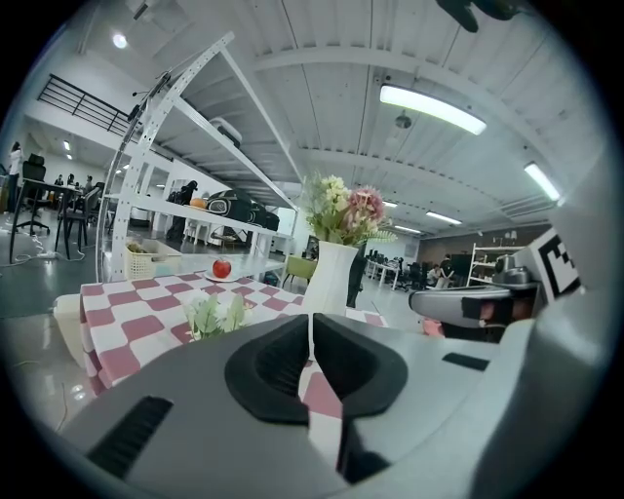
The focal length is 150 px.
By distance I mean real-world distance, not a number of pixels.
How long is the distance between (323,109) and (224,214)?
2038 millimetres

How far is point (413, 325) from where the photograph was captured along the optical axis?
200.6 centimetres

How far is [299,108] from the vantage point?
173.1 cm

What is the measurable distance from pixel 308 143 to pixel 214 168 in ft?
7.283

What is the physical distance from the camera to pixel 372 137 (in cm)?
202.0

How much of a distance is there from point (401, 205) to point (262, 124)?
4761 millimetres

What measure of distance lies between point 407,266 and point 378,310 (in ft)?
11.082

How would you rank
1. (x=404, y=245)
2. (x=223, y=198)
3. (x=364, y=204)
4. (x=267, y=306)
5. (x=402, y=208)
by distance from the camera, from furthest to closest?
(x=404, y=245)
(x=402, y=208)
(x=223, y=198)
(x=267, y=306)
(x=364, y=204)

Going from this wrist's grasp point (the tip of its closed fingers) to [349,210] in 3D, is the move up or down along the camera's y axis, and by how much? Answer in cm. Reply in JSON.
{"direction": "up", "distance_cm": 11.1}

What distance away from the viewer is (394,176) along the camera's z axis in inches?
117.78

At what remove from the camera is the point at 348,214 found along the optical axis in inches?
9.36

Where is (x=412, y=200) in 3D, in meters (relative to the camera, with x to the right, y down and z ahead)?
(3.123, -1.346, 3.824)

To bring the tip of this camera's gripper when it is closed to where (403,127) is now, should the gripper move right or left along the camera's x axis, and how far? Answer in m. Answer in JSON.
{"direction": "right", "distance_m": 1.035}

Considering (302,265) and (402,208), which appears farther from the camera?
(402,208)

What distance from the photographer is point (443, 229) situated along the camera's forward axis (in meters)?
4.373

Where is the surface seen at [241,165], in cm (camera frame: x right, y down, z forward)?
(-48.8, -56.8, 92.0)

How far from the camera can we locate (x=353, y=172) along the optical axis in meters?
3.322

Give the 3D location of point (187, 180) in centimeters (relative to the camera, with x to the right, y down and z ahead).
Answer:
(-391.6, -205.4, 369.5)

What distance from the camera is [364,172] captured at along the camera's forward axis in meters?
3.230

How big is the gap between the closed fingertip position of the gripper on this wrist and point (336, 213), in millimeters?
179

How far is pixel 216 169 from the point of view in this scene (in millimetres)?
1057

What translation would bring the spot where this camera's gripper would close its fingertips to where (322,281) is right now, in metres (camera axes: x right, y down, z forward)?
(0.015, 0.015, 0.160)

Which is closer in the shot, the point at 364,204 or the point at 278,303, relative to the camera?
the point at 364,204

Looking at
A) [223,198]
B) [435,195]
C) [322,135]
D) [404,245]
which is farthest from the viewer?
[404,245]

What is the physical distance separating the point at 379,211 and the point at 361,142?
9.133ft

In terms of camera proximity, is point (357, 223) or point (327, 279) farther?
point (327, 279)

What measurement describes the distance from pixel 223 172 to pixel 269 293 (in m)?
1.171
